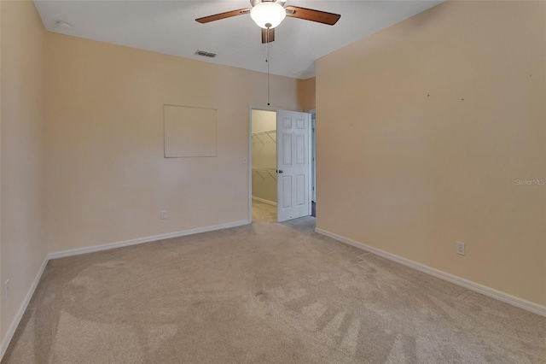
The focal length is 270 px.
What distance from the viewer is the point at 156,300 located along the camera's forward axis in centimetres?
224

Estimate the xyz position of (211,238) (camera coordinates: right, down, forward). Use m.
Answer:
(-0.90, 0.82, 3.88)

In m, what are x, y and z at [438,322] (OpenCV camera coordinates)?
(1.19, 1.01, 1.92)

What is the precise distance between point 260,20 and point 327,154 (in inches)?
89.7

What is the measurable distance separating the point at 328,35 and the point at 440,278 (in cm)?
292

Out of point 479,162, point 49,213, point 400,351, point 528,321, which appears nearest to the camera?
point 400,351

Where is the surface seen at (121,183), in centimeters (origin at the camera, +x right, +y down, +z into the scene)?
(-200, 2, 354)

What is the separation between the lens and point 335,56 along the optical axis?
370cm

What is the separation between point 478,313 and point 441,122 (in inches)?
65.6

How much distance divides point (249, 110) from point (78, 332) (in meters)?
3.63

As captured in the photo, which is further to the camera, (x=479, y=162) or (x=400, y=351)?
(x=479, y=162)

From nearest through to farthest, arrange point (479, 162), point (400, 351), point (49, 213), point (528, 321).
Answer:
point (400, 351) → point (528, 321) → point (479, 162) → point (49, 213)

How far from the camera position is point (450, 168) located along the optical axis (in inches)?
100.0

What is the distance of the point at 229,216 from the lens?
4469mm

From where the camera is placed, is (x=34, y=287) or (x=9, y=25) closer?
(x=9, y=25)

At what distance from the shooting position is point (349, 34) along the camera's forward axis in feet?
10.5

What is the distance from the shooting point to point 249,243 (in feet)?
12.1

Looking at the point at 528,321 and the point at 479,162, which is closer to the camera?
the point at 528,321

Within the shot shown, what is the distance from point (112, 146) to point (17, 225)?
5.37 feet

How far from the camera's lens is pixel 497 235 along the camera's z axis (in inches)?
88.4

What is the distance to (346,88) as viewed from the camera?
3.59 meters

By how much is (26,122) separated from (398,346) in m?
3.35

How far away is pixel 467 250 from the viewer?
7.98 feet
